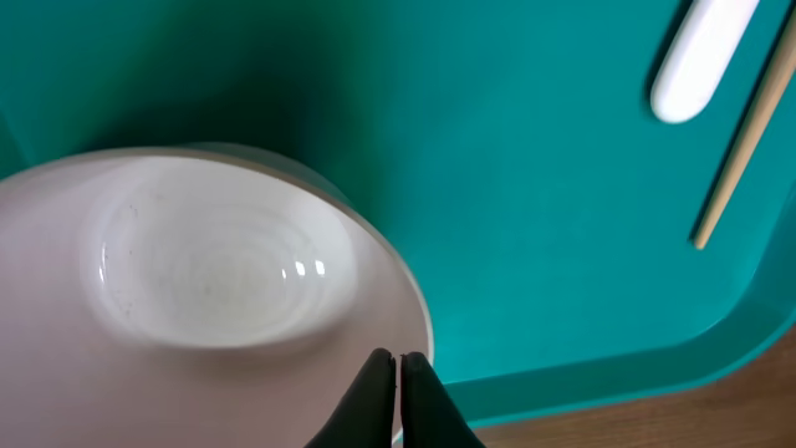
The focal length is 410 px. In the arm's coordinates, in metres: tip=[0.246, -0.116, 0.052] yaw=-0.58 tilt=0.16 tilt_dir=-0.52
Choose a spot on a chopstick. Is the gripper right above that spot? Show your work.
Chopstick: at (753, 120)
Spot straight below the gripper: (378, 280)
Error right in the picture ≈ 0.134 m
Error up in the picture ≈ 0.045 m
Picture right, in the arm's axes = (cos(yaw), sin(yaw)) = (cos(-0.58), sin(-0.58)) = (0.836, -0.548)
Picture up, in the arm's axes = (-sin(yaw), cos(yaw)) = (0.548, 0.836)
Move = error right × picture right + error up × picture up = 0.134 × (0.836, -0.548) + 0.045 × (0.548, 0.836) = (0.137, -0.036) m
New position = tip + move = (0.246, -0.116) + (0.137, -0.036) = (0.383, -0.152) m
Distance to move = √(0.137² + (-0.036)²) = 0.142 m
Lined up (within 0.02 m)? 0.142 ≥ 0.02, so no
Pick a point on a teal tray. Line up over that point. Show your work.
Teal tray: at (463, 107)
Spot straight below the gripper: (378, 280)
Error right in the picture ≈ 0.029 m
Error up in the picture ≈ 0.050 m
Picture right, in the arm's axes = (cos(yaw), sin(yaw)) = (cos(-0.58), sin(-0.58)) = (0.836, -0.548)
Picture up, in the arm's axes = (-sin(yaw), cos(yaw)) = (0.548, 0.836)
Move = error right × picture right + error up × picture up = 0.029 × (0.836, -0.548) + 0.050 × (0.548, 0.836) = (0.052, 0.026) m
New position = tip + move = (0.246, -0.116) + (0.052, 0.026) = (0.298, -0.090) m
Distance to move = √(0.052² + 0.026²) = 0.058 m
Lined up already (within 0.02 m)? 0.058 ≥ 0.02, so no
